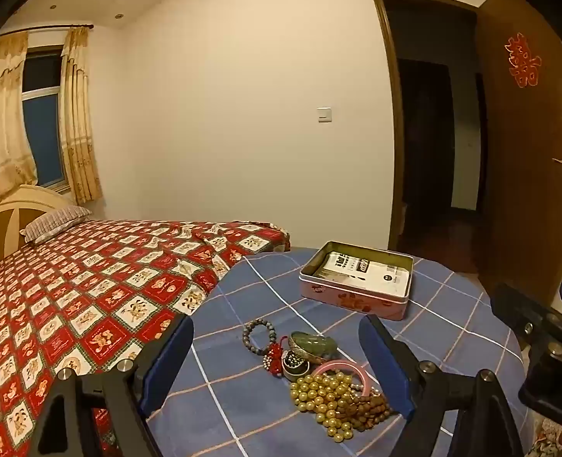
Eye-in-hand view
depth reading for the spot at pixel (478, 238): 1527 mm
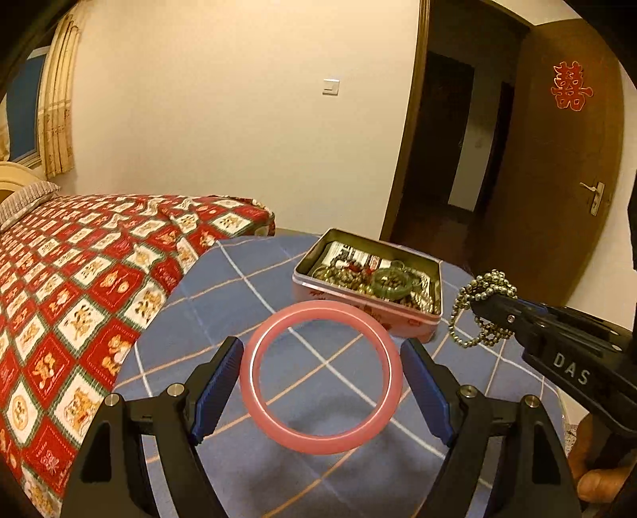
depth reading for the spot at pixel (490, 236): 1449 mm
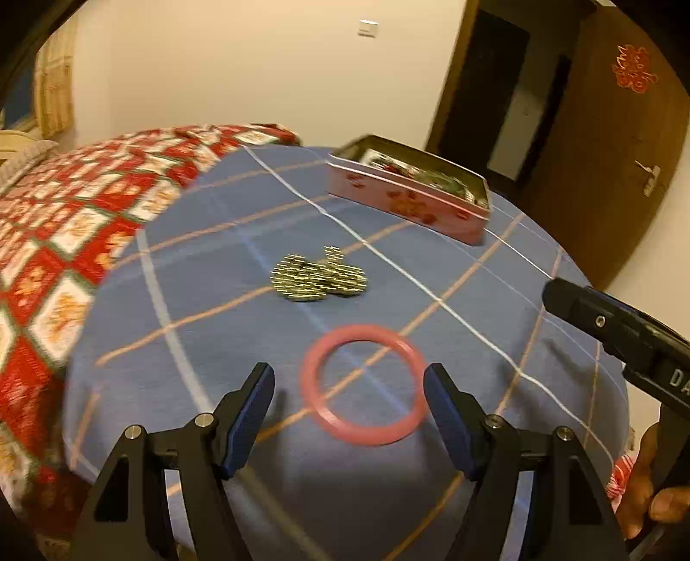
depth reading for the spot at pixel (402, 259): 238 mm
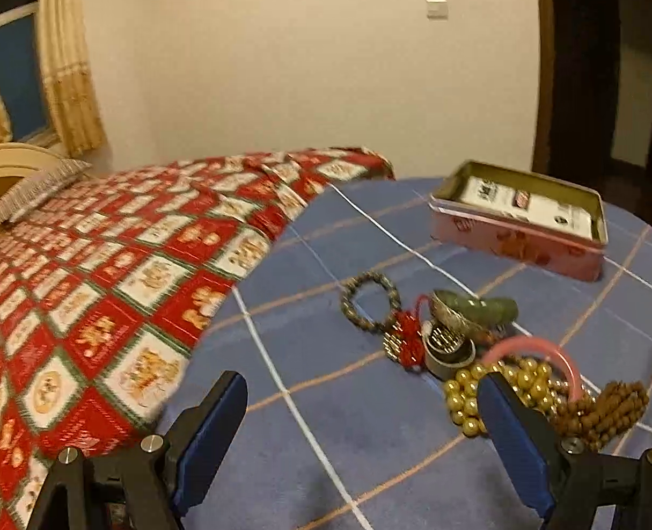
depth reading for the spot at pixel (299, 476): 158 mm
